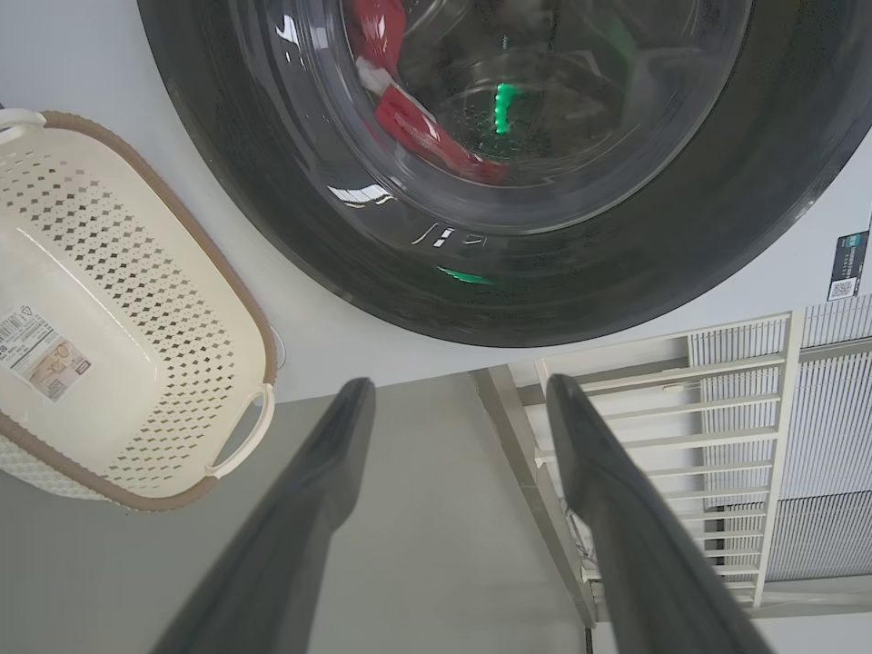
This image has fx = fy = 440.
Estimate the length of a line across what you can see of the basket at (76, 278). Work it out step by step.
Actual size ≈ 29.0 cm
Edge pixels: (76, 116), (76, 497)
Apparent size = 497 - 116 = 381 px
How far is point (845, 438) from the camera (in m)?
1.643
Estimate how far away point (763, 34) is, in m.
0.290
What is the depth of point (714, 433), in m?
1.713
